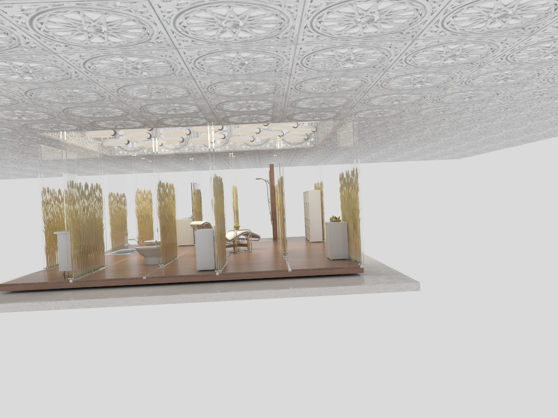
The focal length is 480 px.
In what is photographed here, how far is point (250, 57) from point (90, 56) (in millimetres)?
1706

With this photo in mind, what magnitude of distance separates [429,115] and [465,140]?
5.58m

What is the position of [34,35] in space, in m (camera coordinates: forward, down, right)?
(4.40, -1.59, -2.23)

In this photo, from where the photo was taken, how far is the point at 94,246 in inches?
368

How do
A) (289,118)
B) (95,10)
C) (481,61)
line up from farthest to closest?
(289,118), (481,61), (95,10)

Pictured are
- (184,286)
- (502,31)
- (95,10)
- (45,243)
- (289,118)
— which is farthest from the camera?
(45,243)

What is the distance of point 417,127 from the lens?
11.5 metres

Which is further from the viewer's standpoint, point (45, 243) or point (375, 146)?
point (375, 146)

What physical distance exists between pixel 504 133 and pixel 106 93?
35.6 feet

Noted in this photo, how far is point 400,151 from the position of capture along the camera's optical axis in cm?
1724

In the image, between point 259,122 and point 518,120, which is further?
point 518,120

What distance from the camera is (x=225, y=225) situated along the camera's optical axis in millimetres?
9989

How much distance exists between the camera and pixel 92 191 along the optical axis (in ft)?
30.7

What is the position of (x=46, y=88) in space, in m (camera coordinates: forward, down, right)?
(6.33, -1.57, -3.04)

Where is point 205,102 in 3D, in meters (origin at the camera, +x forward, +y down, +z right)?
(7.60, -1.68, -1.16)

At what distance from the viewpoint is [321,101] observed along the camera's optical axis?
7.93 meters

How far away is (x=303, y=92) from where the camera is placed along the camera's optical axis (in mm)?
7241

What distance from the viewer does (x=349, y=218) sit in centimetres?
913

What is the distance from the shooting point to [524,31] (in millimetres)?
4927

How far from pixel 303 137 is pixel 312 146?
895mm

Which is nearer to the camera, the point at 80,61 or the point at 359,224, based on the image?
the point at 80,61

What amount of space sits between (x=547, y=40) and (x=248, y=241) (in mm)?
8261

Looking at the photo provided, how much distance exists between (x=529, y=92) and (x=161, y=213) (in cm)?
699
